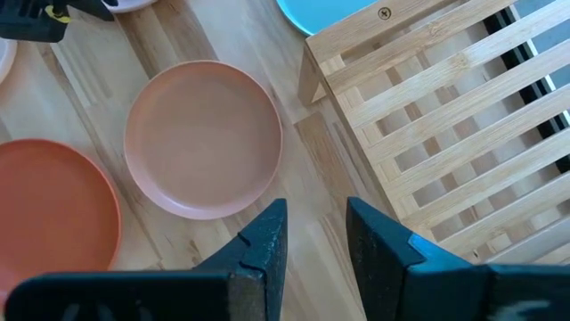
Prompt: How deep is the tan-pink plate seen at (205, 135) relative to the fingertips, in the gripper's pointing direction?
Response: roughly 9.8 in

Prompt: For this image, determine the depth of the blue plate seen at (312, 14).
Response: roughly 14.1 in

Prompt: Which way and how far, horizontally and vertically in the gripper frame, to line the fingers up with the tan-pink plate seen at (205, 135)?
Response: left by 4.6 in, down by 1.5 in

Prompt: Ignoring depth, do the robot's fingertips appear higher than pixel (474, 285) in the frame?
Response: yes

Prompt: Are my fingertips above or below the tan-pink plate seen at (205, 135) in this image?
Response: below

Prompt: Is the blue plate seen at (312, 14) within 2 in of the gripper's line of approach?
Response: no

